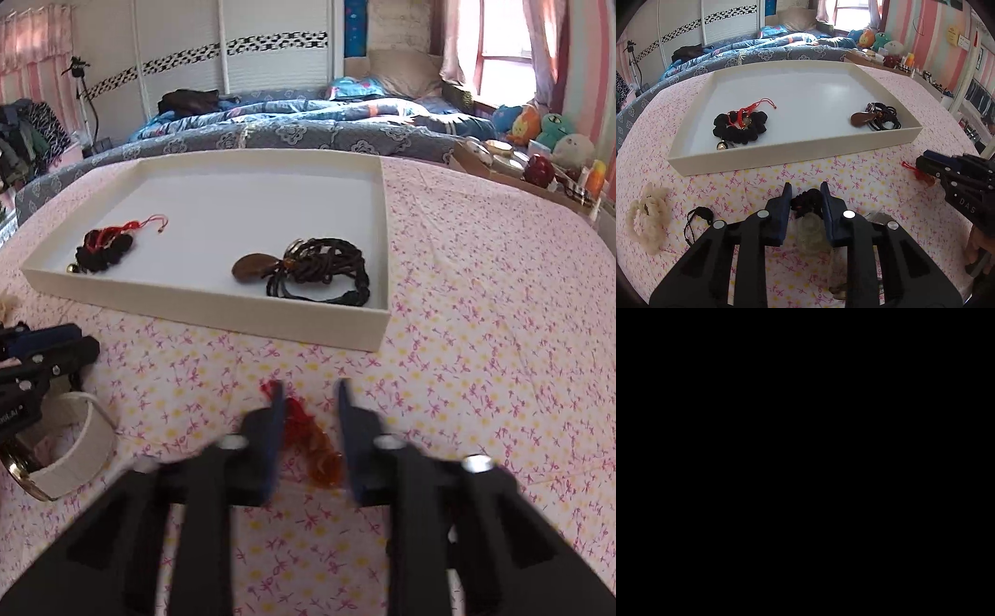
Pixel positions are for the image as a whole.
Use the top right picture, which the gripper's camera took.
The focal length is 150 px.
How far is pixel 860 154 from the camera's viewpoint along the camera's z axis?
6.48 inches

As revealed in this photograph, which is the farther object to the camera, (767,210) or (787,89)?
(787,89)

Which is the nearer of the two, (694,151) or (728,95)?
(694,151)

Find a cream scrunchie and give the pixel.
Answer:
(646,213)

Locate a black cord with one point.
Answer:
(698,217)

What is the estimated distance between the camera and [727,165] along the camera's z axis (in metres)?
0.128

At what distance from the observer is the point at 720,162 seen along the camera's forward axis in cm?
12.3

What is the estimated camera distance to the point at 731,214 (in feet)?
0.361

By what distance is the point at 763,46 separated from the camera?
98.9 cm

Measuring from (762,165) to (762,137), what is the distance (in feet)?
0.135

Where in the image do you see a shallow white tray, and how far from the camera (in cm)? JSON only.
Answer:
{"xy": [782, 157], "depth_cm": 13.9}

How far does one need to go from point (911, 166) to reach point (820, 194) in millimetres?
137

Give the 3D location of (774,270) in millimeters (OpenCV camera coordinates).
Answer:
(-24, 92, 84)

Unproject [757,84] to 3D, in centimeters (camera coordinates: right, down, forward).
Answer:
(-9.3, -13.0, 25.6)

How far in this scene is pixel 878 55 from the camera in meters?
0.574

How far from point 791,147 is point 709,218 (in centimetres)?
10.1

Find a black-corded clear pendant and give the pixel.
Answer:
[809,221]

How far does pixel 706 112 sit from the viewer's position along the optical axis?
197mm

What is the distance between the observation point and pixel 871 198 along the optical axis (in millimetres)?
130

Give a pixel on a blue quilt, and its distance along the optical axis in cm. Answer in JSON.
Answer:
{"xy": [758, 55], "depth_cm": 57.8}

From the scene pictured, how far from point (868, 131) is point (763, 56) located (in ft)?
2.160

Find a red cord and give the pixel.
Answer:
(739,126)

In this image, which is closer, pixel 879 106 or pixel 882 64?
pixel 879 106
